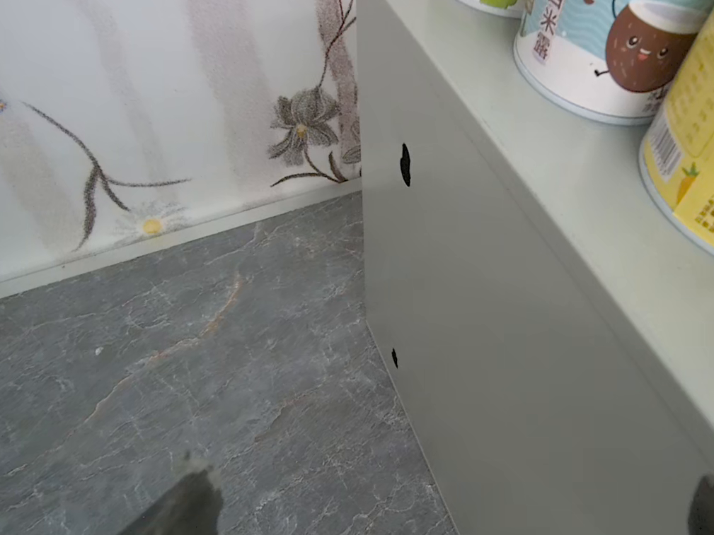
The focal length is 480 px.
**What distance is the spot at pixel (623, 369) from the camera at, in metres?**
About 0.13 m

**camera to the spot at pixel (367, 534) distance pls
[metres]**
About 0.41 m

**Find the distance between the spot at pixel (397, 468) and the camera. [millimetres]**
About 436 mm

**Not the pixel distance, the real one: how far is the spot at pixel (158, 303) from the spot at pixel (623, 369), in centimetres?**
About 50 cm

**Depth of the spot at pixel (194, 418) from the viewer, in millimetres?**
About 475 mm

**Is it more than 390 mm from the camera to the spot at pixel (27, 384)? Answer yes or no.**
Yes

